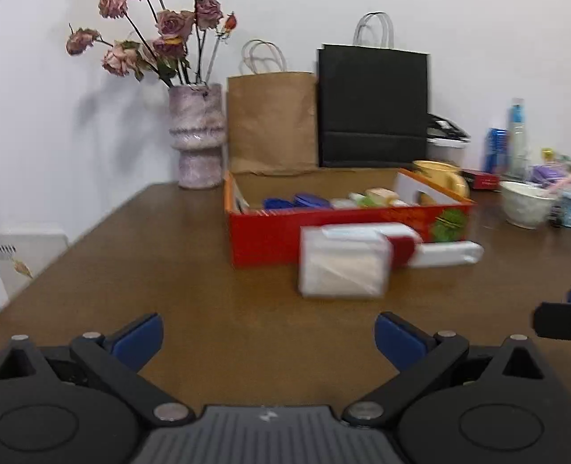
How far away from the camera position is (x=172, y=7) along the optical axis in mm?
671

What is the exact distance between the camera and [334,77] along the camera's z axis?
25.97 inches

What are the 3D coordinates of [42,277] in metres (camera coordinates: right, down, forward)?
(-0.319, 0.060, 0.350)

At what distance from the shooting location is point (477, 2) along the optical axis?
654mm

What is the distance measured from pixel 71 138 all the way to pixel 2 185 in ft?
1.232

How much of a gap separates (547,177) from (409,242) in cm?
55.3

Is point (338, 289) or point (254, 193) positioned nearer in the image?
point (338, 289)

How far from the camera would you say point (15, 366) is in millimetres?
65

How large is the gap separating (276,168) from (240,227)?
41.2cm

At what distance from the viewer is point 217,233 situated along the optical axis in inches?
19.52

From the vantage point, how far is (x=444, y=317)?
29.4 centimetres

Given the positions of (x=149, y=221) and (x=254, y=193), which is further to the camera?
(x=254, y=193)

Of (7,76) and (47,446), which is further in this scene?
(7,76)

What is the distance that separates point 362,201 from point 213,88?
0.404 metres

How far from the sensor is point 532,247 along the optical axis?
43.5 cm

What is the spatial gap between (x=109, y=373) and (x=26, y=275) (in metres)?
1.267

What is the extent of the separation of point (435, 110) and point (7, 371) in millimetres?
939

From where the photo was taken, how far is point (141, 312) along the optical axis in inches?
11.91

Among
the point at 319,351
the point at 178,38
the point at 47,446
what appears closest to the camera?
the point at 47,446

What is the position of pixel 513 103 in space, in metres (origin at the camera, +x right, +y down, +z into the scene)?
(0.678, -0.377, 0.756)

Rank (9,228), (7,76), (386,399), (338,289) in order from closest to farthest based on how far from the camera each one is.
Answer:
(386,399), (338,289), (7,76), (9,228)

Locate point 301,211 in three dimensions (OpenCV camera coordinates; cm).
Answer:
(1.7, -2.3, 36.9)

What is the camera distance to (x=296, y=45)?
723 millimetres
